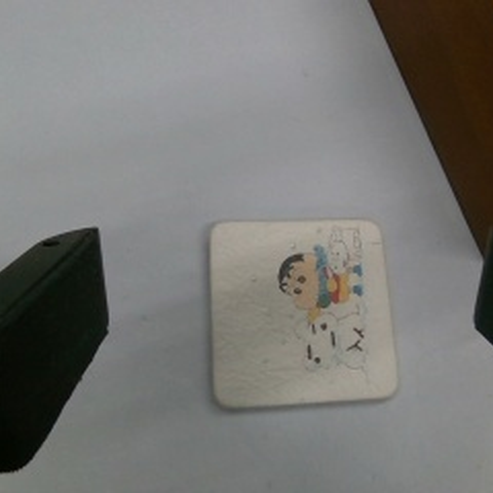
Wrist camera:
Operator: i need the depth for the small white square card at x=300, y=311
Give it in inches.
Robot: 5.6 in
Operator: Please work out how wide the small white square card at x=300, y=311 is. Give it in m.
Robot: 0.057 m
